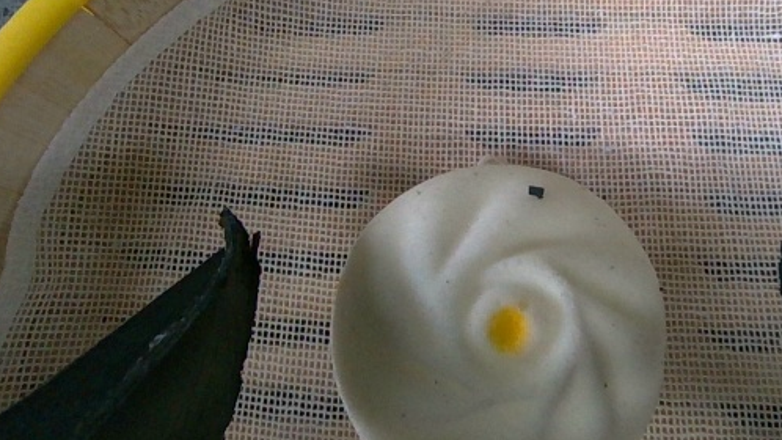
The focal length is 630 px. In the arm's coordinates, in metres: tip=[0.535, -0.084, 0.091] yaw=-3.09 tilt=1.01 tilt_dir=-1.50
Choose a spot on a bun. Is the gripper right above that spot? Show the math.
Bun: pixel (498, 346)
Where the gripper would land: (512, 260)
Gap right in the image ≈ -0.003 m
Gap up in the image ≈ -0.015 m
Image right, in the arm's axes = (cos(yaw), sin(yaw)) = (cos(-3.09), sin(-3.09)) = (-0.999, -0.052)
Image up, in the arm's axes = (-sin(yaw), cos(yaw)) = (0.052, -0.999)
Move = gap right × image right + gap up × image up = -0.003 × (-0.999, -0.052) + (-0.015) × (0.052, -0.999) = (0.002, 0.015) m
Target = tip + move = (0.535, -0.084) + (0.002, 0.015) = (0.537, -0.069) m
Distance to move = √(0.002² + 0.015²) = 0.015 m
Lined up (within 0.02 m)? 0.015 < 0.02, so yes
